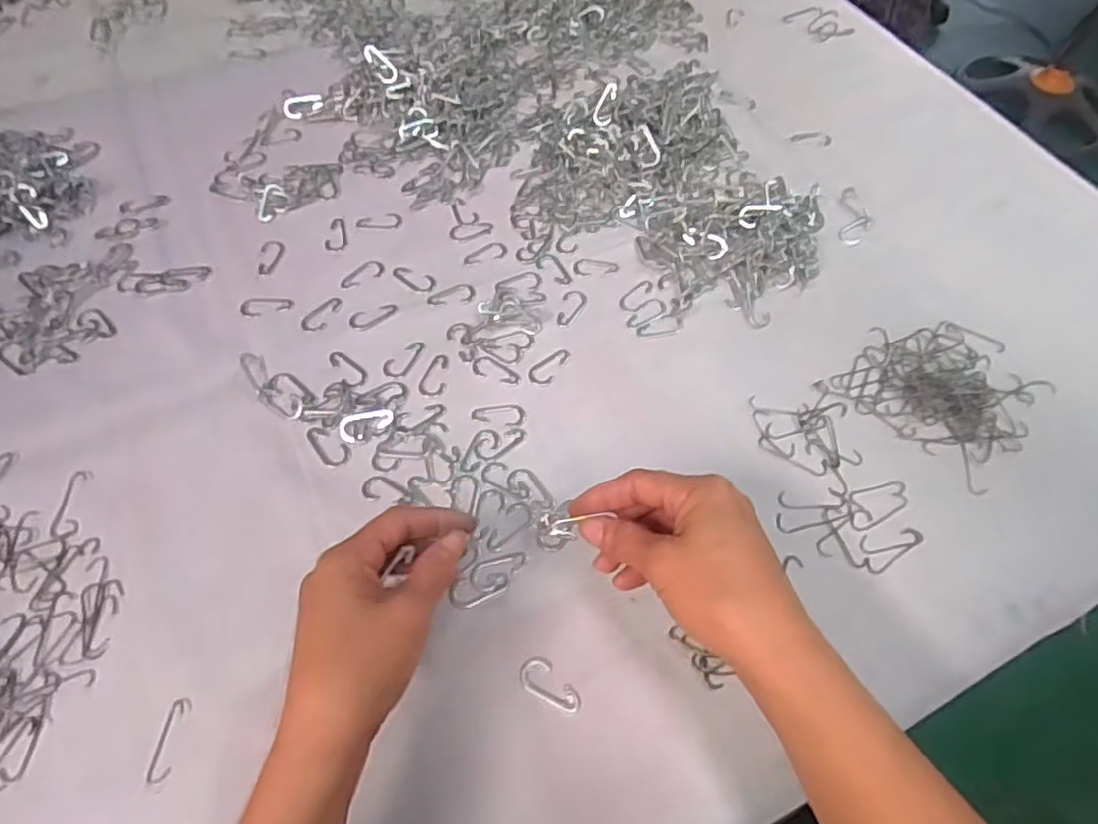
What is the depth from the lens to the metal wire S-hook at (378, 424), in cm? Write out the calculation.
Edge pixels: (338, 432), (393, 421)
True span parallel to the image plane ≈ 3.8 cm
Span in pixels = sqrt((393 - 338)^2 + (432 - 421)^2) = 56 px
Focal length ≈ 670 px
Distance = focal length * true span / span in pixels = 670 * 3.8 / 56 = 45.5 cm
